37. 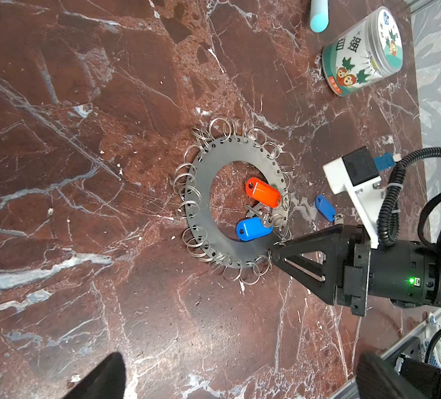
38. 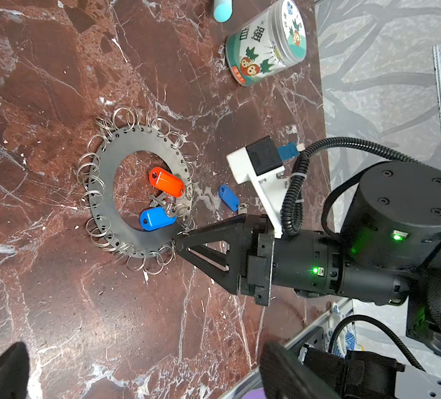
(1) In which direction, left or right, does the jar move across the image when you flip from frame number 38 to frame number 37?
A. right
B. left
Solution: A
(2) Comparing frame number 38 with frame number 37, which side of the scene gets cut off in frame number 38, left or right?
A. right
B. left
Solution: B
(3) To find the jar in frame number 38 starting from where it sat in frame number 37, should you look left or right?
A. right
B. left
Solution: B
